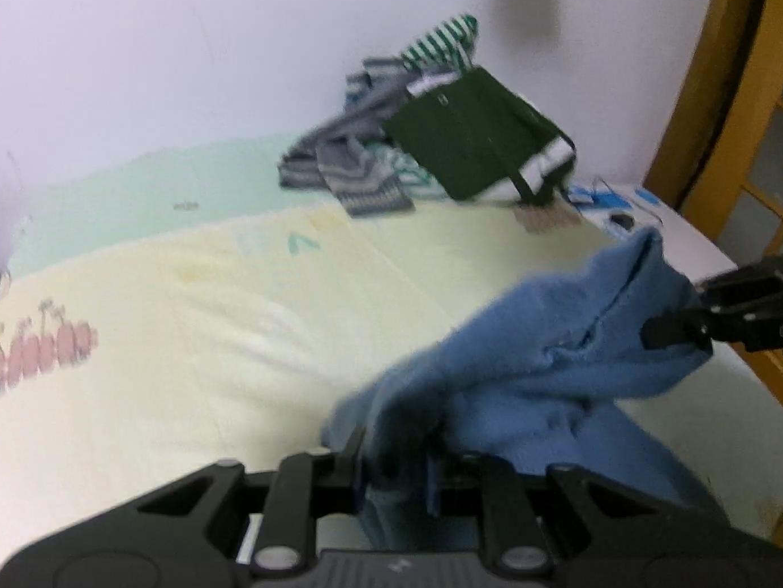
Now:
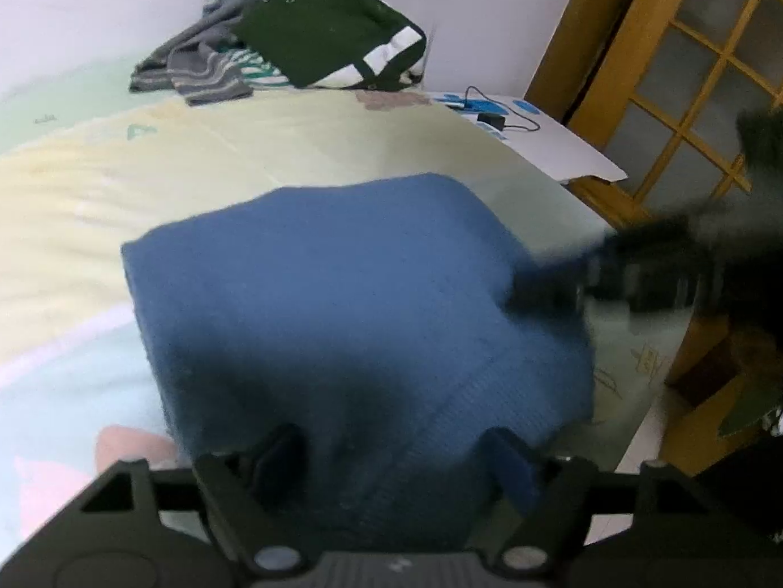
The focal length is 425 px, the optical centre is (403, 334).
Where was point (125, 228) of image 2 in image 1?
[311, 376]
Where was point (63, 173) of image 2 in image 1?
[223, 287]
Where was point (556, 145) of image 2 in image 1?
[678, 243]
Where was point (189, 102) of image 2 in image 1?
[349, 212]
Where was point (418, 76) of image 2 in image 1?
[567, 188]
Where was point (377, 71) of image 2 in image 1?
[534, 187]
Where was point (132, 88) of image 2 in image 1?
[282, 183]
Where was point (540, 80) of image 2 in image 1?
[657, 166]
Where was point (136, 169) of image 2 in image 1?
[308, 297]
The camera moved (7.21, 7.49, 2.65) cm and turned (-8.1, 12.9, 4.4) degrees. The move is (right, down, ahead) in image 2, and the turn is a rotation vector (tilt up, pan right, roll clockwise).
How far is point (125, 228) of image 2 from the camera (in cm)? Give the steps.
Match in image 1: (311, 376)
Lens distortion: too large to triangulate
Depth by eye ≈ 25.6 cm
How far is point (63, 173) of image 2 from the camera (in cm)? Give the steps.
Match in image 1: (223, 287)
Lens distortion: too large to triangulate
Depth by eye ≈ 27.2 cm
